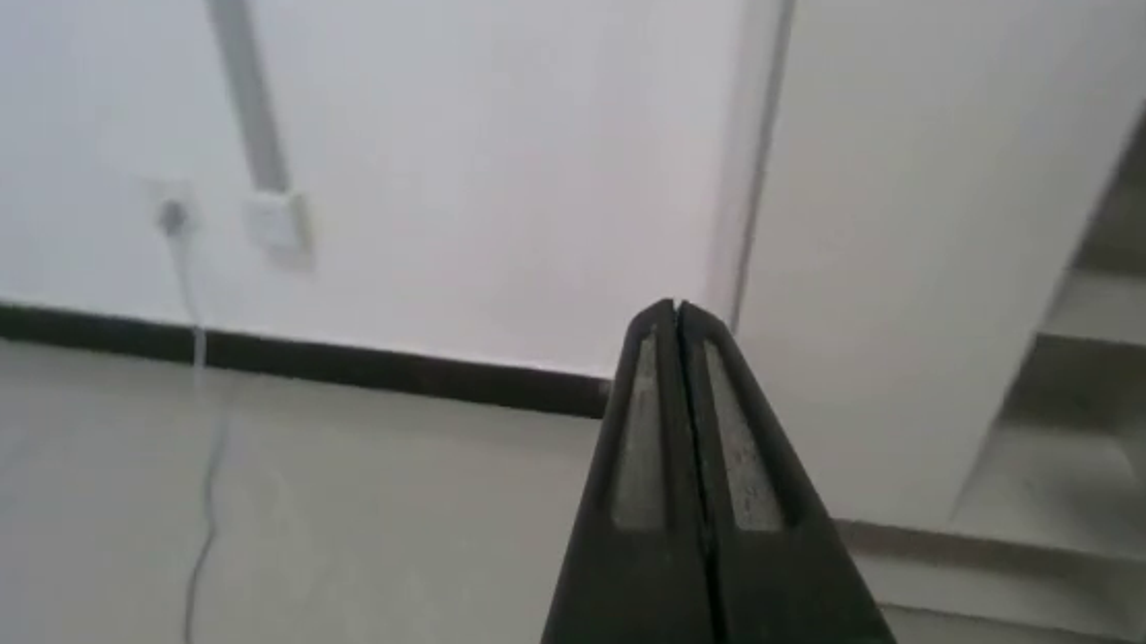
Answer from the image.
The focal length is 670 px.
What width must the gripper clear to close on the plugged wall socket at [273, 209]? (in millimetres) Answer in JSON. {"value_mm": 76}
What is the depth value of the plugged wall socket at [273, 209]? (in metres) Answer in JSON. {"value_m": 0.883}
